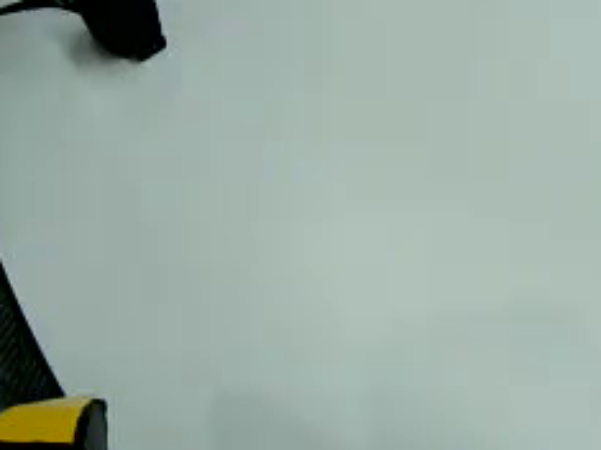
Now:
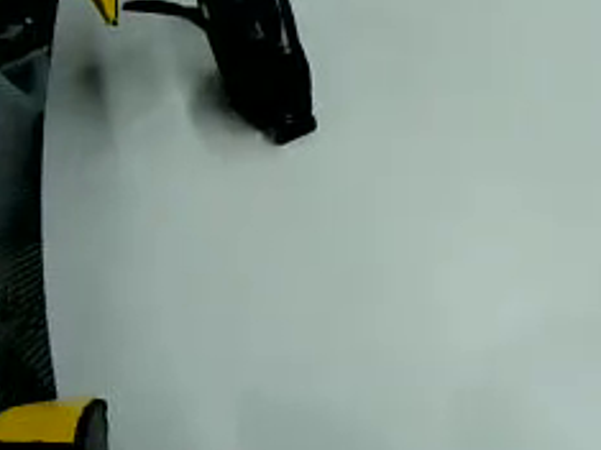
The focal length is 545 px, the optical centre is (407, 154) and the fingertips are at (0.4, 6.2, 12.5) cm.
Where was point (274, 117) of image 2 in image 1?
[134, 44]
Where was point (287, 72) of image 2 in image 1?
[140, 9]
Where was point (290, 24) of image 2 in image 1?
out of view
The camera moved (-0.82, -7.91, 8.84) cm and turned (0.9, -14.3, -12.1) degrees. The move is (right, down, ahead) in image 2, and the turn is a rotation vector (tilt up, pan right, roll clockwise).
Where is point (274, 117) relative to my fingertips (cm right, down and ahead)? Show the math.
Same point in image 1: (134, 44)
Lens distortion: too large to triangulate
Depth by eye ≈ 28.5 cm
Right of the camera ≈ -7.1 cm
Down from the camera ≈ -2.0 cm
From the fingertips = (right, down, depth) − fingertips = (-7.1, -2.0, 28.5) − (0.4, 6.2, 12.5) = (-7.5, -8.2, 16.0) cm
Between the fingers? no
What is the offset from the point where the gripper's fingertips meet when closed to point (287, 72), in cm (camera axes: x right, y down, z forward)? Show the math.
Same point in image 1: (140, 9)
Lens distortion: too large to triangulate
Depth by eye ≈ 27.9 cm
Right of the camera ≈ -6.3 cm
Down from the camera ≈ -4.3 cm
From the fingertips = (right, down, depth) − fingertips = (-6.3, -4.3, 27.9) − (0.4, 6.2, 12.5) = (-6.7, -10.5, 15.4) cm
Between the fingers? no
